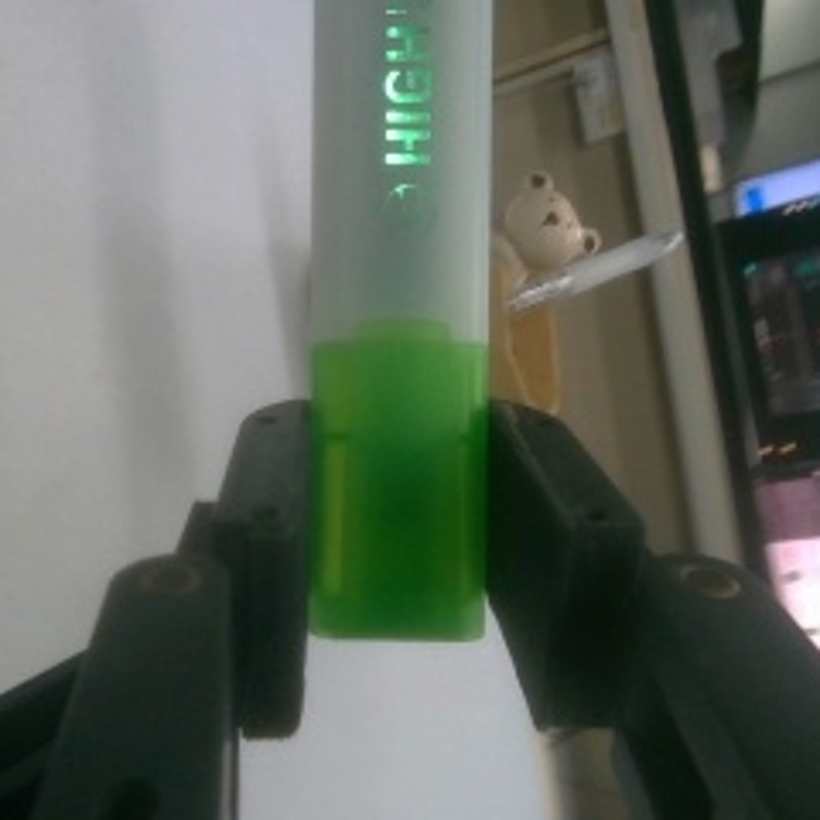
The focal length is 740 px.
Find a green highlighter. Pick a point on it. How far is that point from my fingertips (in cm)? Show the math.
Where the fingertips would meet: at (388, 467), depth ≈ 11.2 cm
Green highlighter: at (404, 49), depth ≈ 8.6 cm
Forward = object depth - fingertip depth = 8.6 - 11.2 = -2.6 cm
Right of the fingertips ≈ 0.0 cm
Down from the fingertips ≈ -5.0 cm
Distance = √(forward² + right² + down²) = √((-2.6)² + 0.0² + (-5.0)²) = 5.6 cm
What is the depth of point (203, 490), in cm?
22.0
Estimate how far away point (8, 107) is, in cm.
17.8
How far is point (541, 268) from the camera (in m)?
0.26
